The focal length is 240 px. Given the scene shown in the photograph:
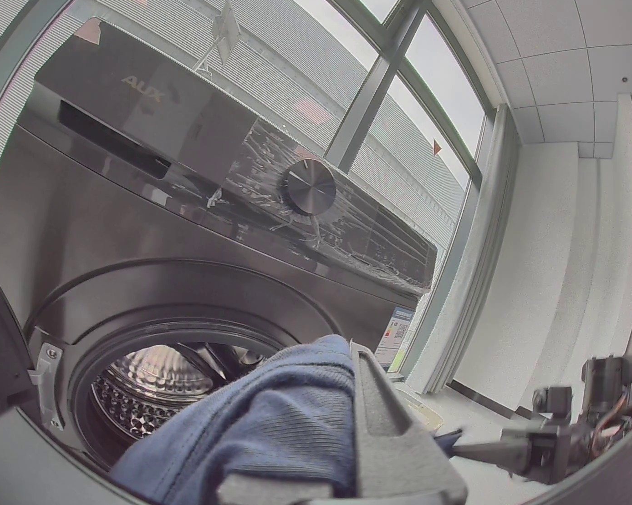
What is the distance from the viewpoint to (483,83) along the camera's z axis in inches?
63.61

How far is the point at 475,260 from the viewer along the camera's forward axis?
5.263 ft

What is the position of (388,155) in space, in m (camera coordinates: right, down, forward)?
(0.423, -0.565, 1.265)

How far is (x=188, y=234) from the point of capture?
0.664ft

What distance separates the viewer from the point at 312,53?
939 mm

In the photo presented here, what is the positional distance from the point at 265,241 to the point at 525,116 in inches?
119.71

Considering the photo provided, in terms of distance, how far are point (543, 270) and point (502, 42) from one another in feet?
6.774

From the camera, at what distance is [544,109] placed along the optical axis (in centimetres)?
143.8

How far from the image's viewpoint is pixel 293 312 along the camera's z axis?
0.282 m

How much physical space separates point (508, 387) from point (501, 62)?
2.900 metres

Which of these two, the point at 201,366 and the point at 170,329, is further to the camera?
the point at 201,366

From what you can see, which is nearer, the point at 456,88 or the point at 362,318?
the point at 362,318

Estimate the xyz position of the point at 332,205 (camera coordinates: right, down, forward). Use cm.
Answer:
(1.8, -5.2, 26.0)

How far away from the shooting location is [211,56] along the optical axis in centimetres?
72.8

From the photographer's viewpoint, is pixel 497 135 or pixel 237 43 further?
pixel 497 135

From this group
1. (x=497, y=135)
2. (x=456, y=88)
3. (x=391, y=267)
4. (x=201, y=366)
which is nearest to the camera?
(x=391, y=267)

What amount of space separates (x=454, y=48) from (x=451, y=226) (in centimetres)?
155.5

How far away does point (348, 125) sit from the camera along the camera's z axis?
105.7cm

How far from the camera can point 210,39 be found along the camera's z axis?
2.314ft

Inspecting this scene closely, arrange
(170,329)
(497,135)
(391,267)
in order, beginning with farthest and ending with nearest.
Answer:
1. (497,135)
2. (391,267)
3. (170,329)

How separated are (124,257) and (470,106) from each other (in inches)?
98.85

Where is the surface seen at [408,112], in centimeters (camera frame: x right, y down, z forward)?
(57.2, -87.4, 124.9)

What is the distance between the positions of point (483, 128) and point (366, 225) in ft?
8.328
